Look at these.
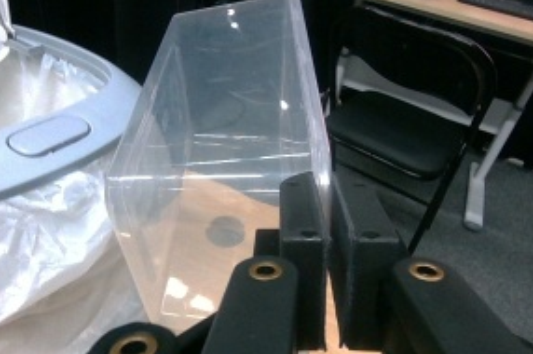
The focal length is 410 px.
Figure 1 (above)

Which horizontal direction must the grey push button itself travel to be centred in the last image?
right
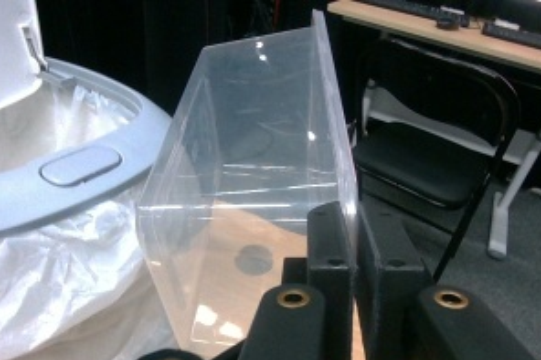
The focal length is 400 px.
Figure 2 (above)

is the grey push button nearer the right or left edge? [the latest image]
left
